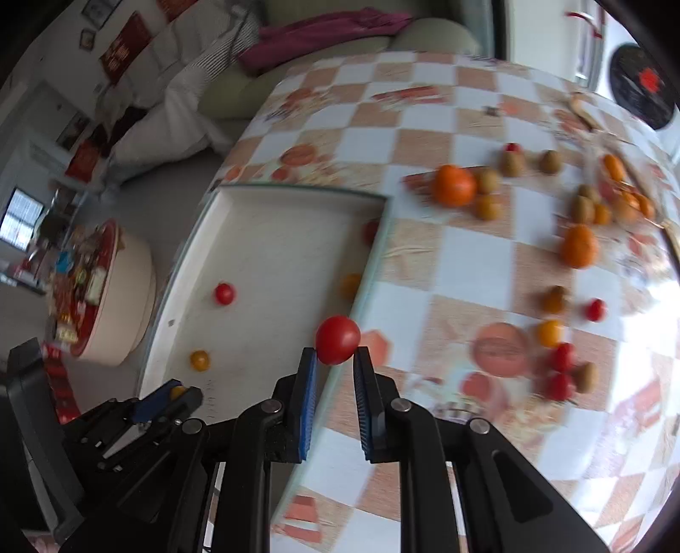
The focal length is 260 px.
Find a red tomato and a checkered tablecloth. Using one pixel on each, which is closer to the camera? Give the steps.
Red tomato: pixel (337, 339), depth ≈ 11.5 cm
Checkered tablecloth: pixel (459, 272), depth ≈ 19.2 cm
Depths: 11.5 < 19.2
Answer: red tomato
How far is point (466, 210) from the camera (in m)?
0.20
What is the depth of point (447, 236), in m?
0.20
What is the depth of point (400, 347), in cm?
19.1
